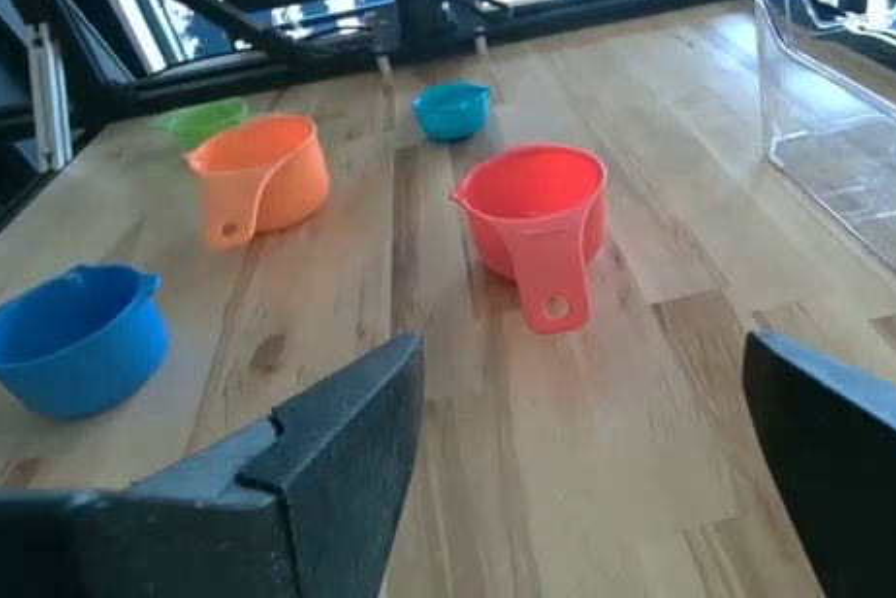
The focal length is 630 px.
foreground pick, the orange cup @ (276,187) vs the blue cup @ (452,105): the orange cup
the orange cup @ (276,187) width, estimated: 8cm
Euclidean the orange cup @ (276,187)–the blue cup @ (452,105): 18cm
